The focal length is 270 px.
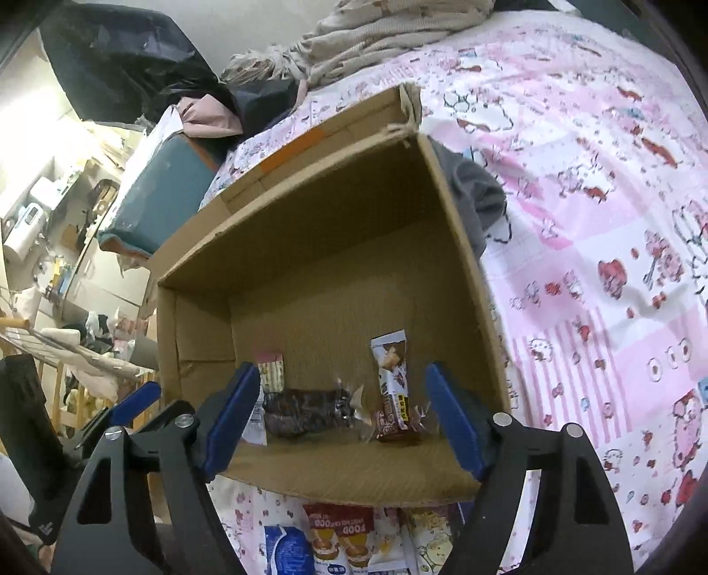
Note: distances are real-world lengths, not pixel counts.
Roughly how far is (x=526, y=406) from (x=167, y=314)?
33.4cm

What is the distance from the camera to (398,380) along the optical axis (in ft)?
0.633

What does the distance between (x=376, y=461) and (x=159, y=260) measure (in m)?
0.288

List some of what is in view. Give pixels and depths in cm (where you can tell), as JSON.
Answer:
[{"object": "small pink checked packet", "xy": [271, 376], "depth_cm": 26.2}, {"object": "blue pack", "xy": [283, 549]}, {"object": "open cardboard box", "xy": [310, 248], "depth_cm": 23.4}, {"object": "white-and-brown snack bar", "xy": [392, 381], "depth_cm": 19.3}]

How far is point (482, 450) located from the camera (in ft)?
0.204

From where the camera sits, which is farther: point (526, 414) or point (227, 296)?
point (227, 296)

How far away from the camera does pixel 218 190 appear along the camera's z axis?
0.609 m

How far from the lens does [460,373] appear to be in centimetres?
18.2

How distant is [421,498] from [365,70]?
84.6 centimetres

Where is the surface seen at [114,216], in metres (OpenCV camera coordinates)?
(-0.493, -0.168, 0.417)

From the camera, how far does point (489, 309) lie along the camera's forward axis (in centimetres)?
9.8

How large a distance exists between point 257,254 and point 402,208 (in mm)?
127

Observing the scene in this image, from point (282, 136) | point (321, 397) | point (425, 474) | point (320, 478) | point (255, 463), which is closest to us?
point (425, 474)

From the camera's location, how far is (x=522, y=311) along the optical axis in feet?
0.590

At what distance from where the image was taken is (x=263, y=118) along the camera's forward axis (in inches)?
27.03

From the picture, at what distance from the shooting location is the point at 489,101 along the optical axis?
0.264 meters

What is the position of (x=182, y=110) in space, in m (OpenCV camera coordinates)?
(-0.557, -0.639, 0.663)

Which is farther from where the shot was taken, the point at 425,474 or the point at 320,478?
the point at 320,478
